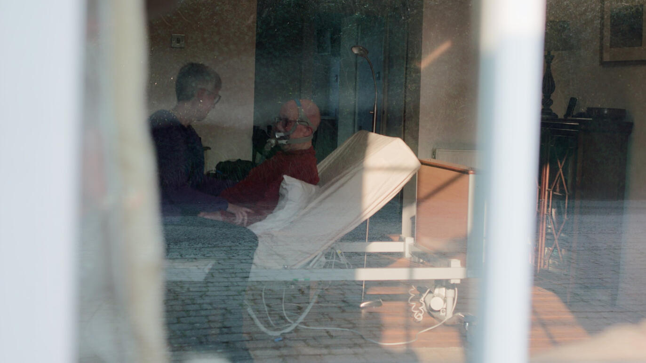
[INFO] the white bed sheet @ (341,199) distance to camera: 3.51 meters.
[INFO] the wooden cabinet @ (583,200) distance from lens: 4.10 meters.
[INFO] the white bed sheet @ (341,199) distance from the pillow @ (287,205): 0.29 meters.
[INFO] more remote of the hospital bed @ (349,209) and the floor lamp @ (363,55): The floor lamp.
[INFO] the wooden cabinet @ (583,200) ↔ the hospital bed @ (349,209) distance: 1.49 meters.
